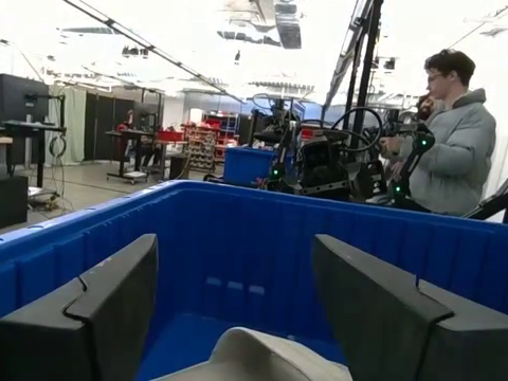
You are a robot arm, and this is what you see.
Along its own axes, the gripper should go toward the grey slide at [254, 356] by 2 centimetres right and 15 centimetres down.
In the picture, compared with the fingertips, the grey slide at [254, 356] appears lower.
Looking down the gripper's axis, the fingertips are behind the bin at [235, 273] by 33 centimetres.
